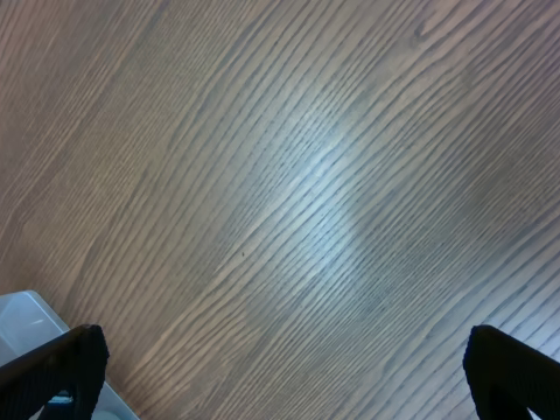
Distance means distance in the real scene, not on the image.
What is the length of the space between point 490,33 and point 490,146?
0.085 metres

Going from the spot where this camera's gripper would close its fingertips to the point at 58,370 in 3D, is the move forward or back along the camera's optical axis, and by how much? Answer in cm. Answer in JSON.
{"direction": "back", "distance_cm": 1.8}

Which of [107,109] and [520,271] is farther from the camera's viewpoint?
[107,109]

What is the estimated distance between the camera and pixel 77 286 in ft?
1.377

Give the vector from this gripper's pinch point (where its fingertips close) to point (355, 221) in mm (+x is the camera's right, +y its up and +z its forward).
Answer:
(64, 25, 228)

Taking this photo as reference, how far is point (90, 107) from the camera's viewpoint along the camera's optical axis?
0.394 metres

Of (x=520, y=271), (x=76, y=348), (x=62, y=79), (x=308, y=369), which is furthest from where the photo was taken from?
(x=62, y=79)

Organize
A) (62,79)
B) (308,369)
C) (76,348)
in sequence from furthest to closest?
(62,79), (308,369), (76,348)

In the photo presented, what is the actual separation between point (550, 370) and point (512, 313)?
0.873ft

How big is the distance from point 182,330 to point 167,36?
290mm

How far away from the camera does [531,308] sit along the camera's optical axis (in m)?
0.289

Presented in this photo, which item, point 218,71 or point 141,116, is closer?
point 218,71

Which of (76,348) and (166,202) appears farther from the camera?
(166,202)

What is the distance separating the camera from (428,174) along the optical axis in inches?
11.92

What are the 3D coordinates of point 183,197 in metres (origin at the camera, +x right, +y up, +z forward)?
(-0.094, 0.012, 0.371)

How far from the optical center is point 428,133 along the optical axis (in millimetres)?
300

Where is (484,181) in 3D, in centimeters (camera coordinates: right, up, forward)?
(15.9, 2.2, 29.1)

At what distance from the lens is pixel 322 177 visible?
0.328 m

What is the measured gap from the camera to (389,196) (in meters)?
0.313

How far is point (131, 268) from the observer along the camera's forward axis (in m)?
0.396

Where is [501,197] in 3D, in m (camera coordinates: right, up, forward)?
(0.170, 0.009, 0.289)

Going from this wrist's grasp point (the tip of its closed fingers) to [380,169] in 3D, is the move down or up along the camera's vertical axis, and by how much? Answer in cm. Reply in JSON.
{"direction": "up", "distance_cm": 6.8}

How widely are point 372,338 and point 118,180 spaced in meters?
0.293

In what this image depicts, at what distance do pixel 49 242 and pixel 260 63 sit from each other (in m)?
0.309

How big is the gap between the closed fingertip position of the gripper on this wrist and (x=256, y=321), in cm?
27.4

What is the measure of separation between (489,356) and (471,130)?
0.249 metres

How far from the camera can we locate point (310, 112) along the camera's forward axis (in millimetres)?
327
